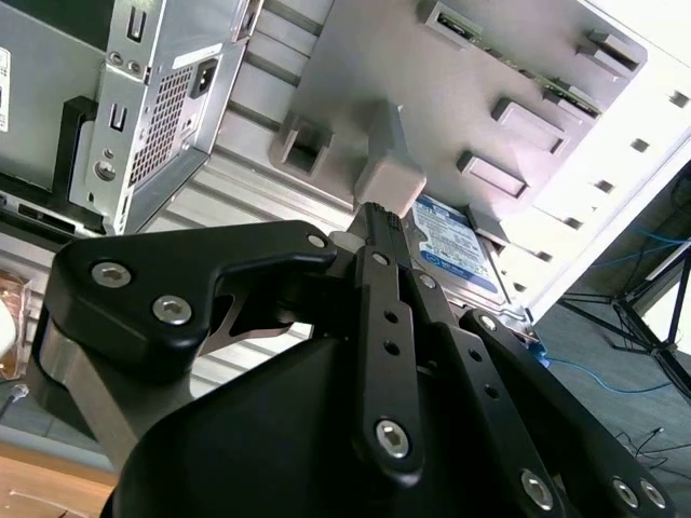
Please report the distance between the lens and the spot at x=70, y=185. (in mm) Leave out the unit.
194
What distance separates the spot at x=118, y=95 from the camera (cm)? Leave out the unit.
17.0
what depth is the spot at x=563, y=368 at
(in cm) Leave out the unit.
155.7
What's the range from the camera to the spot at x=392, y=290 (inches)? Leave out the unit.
4.1
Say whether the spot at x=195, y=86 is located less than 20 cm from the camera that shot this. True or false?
false
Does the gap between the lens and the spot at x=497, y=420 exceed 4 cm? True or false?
true
